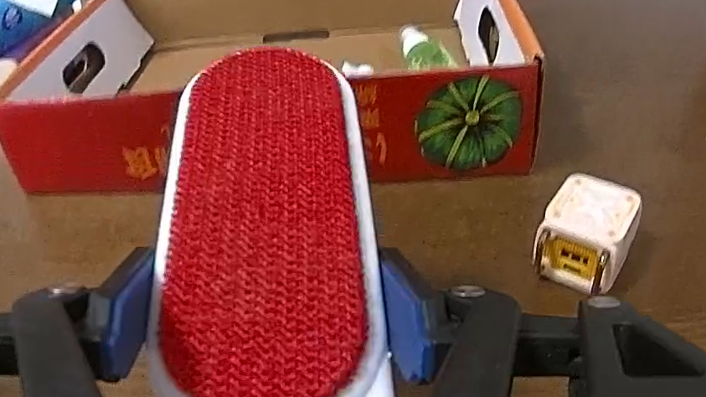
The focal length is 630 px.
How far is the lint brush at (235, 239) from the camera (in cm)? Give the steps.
Physical size ≈ 4.8 cm
Edges: (157, 239), (376, 239)
Apparent size = 376 - 157 = 219 px
Distance from the camera = focal length × physical size / apparent size = 630 × 4.8 / 219 = 13.8 cm
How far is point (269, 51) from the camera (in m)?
0.183
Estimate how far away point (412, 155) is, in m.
0.335
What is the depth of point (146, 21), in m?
0.565
